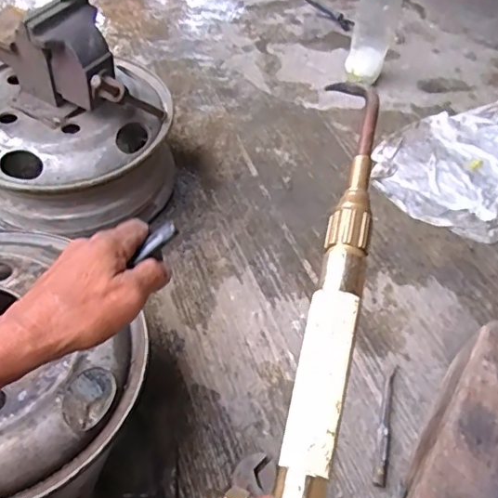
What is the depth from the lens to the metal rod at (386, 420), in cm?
79.5
